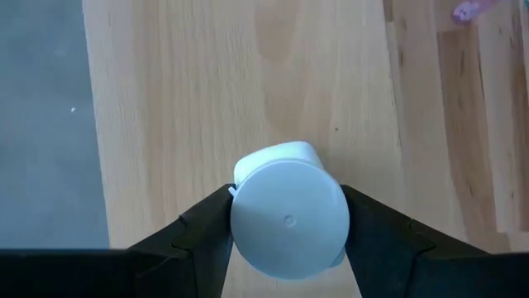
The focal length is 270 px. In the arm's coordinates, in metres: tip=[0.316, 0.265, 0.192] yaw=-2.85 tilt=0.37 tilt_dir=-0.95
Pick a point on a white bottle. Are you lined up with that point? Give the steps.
White bottle: pixel (288, 217)
Where the gripper would land: (290, 198)
Gap right in the image ≈ 0.000 m
Gap up in the image ≈ -0.002 m
Image right, in the arm's axes = (cos(yaw), sin(yaw)) = (cos(-2.85), sin(-2.85)) = (-0.958, -0.287)
Image up, in the arm's axes = (-sin(yaw), cos(yaw)) = (0.287, -0.958)
Move = gap right × image right + gap up × image up = 0.000 × (-0.958, -0.287) + (-0.002) × (0.287, -0.958) = (-0.001, 0.002) m
New position = tip + move = (0.316, 0.265) + (-0.001, 0.002) = (0.315, 0.267) m
Distance to move = √((-0.001)² + 0.002²) = 0.002 m
Lined up (within 0.02 m)? 0.002 < 0.02, so yes
